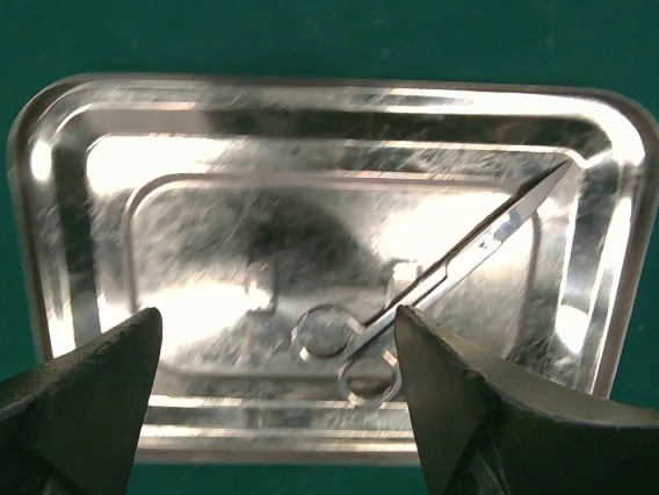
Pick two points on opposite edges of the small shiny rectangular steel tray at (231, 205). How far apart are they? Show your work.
True size ≈ 25.9 cm
Opposite edges: (27, 265), (638, 278)
Size in the image = √((638 − 27)² + (278 − 265)²) = 611 px
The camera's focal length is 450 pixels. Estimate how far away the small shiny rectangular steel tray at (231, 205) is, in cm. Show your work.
Distance = focal length × true size ÷ size in the image = 450 × 25.9 ÷ 611 = 19.1 cm
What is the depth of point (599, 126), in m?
0.175
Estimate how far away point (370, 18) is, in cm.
16.5
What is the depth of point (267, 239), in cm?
18.8
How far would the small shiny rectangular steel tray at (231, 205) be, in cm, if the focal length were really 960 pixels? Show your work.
Distance = focal length × true size ÷ size in the image = 960 × 25.9 ÷ 611 = 40.7 cm
